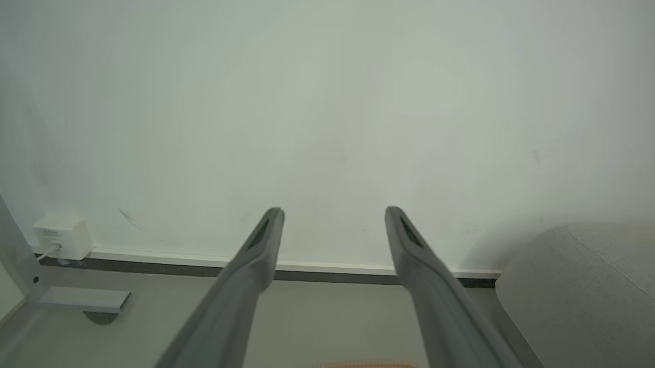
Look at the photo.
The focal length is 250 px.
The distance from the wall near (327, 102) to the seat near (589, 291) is 0.573 m.
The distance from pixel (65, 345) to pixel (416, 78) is 0.877 m.
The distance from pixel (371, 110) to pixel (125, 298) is 0.634 m.
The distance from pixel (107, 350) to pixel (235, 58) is 0.627 m.
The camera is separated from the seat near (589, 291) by 0.405 m.
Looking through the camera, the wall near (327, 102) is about 0.472 m away.
